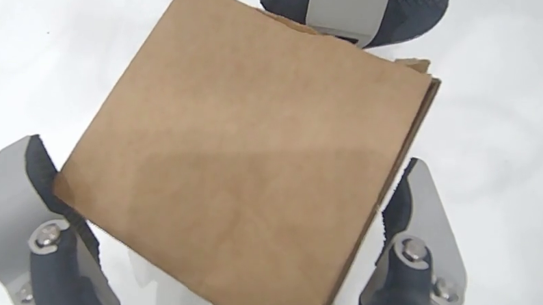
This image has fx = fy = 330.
Question: Any idea how wide the carton is?
(A) 43 millimeters (B) 78 millimeters (C) 141 millimeters (D) 24 millimeters
Answer: (B) 78 millimeters

